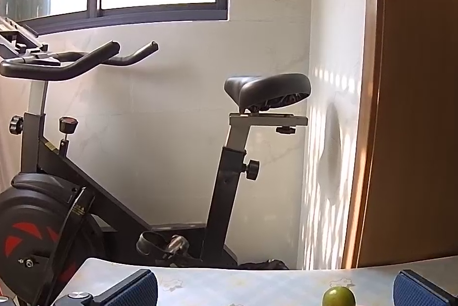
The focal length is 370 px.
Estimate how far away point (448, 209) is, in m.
0.703
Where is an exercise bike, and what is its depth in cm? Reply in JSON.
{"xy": [55, 218], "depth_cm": 92.0}
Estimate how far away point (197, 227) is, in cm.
101.2
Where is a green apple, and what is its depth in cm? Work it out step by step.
Position in the image: (336, 300)
Edges: (322, 304), (355, 304)
Size in pixels = 355 - 322 = 33 px
Actual size: about 4.4 cm
Distance = focal length * actual size / size in pixels = 370 * 4.4 / 33 = 49.3 cm
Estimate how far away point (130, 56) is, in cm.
100.1
